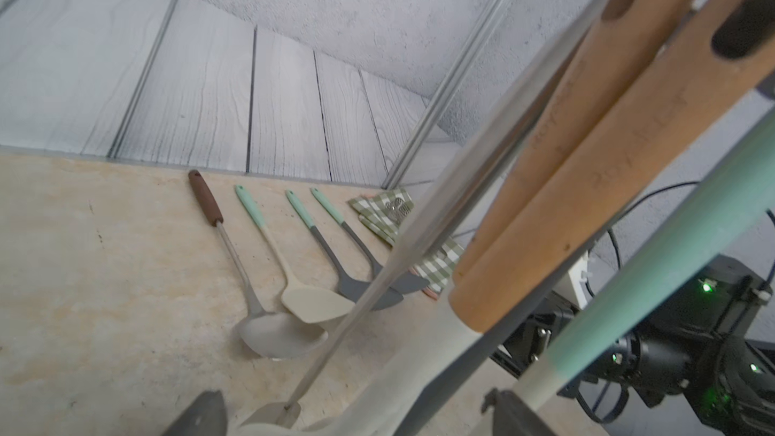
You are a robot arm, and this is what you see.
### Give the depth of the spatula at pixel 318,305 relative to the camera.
18.6 inches.

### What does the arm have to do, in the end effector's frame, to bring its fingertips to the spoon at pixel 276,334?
Left 3.4 inches, down 9.7 inches, forward 10.0 inches.

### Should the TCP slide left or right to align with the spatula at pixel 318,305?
Left.

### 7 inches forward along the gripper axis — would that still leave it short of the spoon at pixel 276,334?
Yes.

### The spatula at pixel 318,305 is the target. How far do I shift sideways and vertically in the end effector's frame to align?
Left 1.4 inches, down 9.7 inches.

